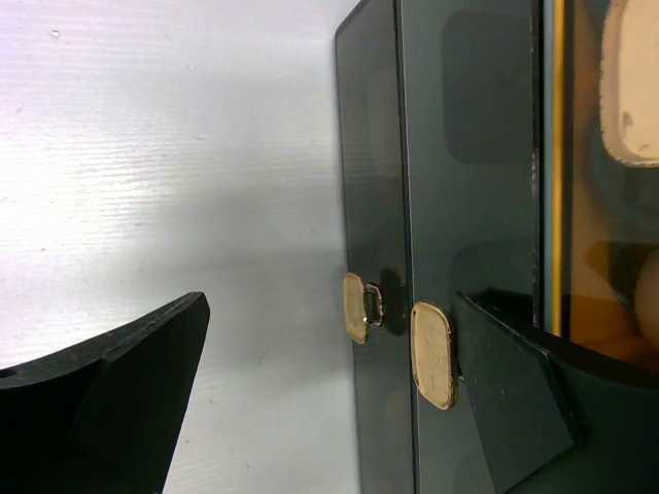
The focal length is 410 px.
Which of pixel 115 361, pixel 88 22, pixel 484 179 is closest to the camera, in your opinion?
pixel 115 361

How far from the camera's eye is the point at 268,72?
241 millimetres

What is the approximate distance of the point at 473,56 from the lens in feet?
0.443

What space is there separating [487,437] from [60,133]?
235mm

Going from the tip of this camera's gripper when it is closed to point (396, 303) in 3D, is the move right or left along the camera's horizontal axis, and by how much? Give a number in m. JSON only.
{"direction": "right", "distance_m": 0.035}

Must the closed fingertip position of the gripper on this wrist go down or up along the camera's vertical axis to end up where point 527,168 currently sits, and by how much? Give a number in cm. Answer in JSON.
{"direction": "up", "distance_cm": 4.3}

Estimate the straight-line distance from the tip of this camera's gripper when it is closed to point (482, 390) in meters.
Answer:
0.060

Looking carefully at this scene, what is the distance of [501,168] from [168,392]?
12.1cm

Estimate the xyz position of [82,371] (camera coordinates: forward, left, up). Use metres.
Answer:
(0.077, 0.046, -0.024)

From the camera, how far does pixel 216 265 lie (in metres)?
0.241

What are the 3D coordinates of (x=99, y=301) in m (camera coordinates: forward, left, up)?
(0.221, 0.124, -0.031)

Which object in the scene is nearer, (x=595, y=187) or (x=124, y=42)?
(x=595, y=187)

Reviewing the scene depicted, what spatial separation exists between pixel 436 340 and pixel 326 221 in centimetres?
12.8

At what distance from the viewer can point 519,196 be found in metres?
0.120

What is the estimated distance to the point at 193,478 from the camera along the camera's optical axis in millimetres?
248

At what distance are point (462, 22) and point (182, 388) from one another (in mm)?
152

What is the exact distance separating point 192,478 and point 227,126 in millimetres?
215

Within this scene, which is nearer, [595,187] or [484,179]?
[595,187]

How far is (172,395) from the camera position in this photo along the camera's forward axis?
11.7 cm

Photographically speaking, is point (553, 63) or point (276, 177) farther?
point (276, 177)

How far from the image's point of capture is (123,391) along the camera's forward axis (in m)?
0.090

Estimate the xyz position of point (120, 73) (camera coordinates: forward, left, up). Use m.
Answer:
(0.215, 0.109, 0.092)

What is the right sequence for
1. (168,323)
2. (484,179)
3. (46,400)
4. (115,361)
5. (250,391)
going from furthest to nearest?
(250,391) > (484,179) > (168,323) > (115,361) > (46,400)

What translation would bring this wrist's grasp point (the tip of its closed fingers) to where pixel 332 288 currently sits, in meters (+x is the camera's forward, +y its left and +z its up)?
(0.118, -0.004, -0.008)

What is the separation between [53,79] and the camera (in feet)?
0.670

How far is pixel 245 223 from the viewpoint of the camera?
0.244 m

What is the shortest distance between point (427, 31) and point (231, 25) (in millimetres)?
127
